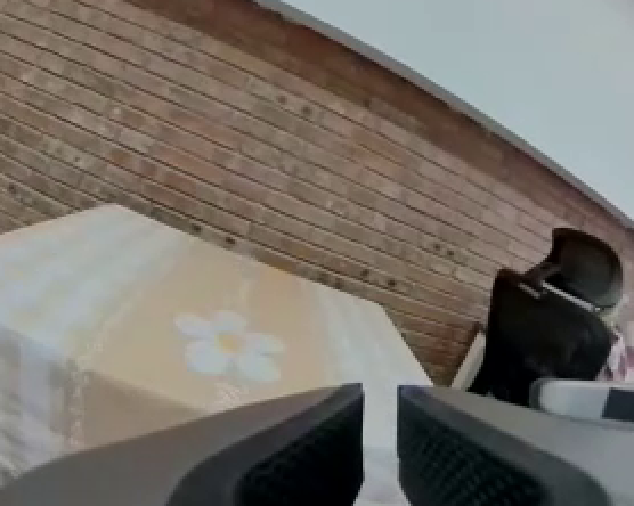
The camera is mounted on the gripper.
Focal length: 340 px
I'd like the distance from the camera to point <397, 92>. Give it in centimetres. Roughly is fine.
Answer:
I'd estimate 102 centimetres.
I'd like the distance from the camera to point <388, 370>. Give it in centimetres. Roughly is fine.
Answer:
I'd estimate 62 centimetres.
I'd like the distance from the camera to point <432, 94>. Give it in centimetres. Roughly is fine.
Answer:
I'd estimate 97 centimetres.
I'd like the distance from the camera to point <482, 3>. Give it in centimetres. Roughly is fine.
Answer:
I'd estimate 83 centimetres.
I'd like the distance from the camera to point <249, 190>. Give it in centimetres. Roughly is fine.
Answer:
I'd estimate 105 centimetres.
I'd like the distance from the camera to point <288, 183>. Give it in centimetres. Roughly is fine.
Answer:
I'd estimate 106 centimetres.
